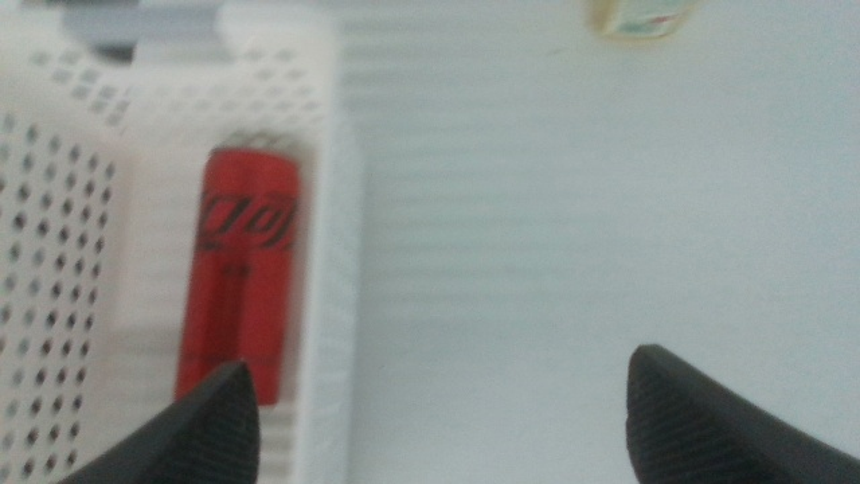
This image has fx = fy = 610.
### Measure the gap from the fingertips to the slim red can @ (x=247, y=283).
0.225 m

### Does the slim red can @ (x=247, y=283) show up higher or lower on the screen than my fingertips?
higher

